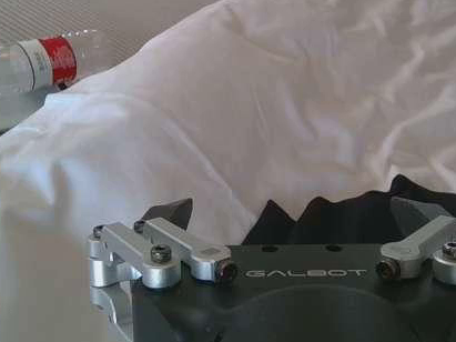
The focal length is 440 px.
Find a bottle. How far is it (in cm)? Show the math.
Pixel: (31, 64)
Opposite edges: (17, 42), (26, 91)
Span in pixels = sqrt((26 - 17)**2 + (91 - 42)**2) = 50 px
True span ~ 6.1 cm
Distance from the camera = focal length * true span / span in pixels = 440 * 6.1 / 50 = 53.7 cm
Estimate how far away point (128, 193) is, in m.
0.276
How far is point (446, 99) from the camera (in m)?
0.659
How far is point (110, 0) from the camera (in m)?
0.829
